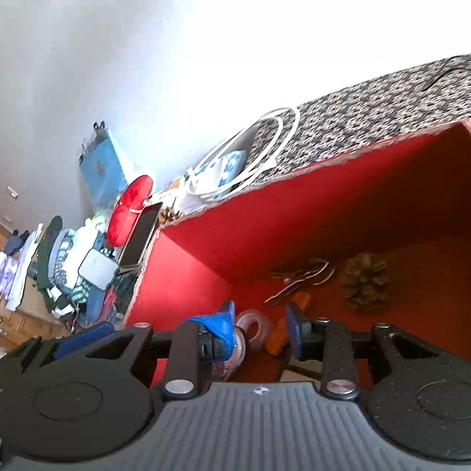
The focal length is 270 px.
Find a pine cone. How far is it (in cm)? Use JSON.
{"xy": [366, 281], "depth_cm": 20.4}
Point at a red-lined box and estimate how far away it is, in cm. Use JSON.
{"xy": [196, 265], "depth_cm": 29.7}
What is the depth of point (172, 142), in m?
0.675
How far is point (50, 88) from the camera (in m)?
0.536
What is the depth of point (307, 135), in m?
0.446
